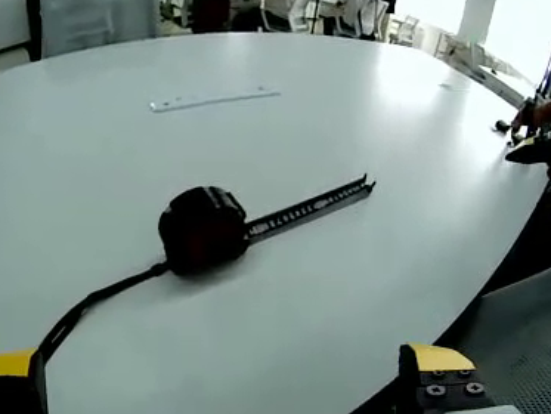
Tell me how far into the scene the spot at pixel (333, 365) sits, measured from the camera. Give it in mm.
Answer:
around 265 mm
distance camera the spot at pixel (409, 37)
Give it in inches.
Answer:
around 161.0 in
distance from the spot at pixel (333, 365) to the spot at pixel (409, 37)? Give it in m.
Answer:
around 5.166 m
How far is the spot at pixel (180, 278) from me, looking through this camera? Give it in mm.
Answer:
around 303 mm
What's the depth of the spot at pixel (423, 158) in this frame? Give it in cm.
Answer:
around 57.7 cm
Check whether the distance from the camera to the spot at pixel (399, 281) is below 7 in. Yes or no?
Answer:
no
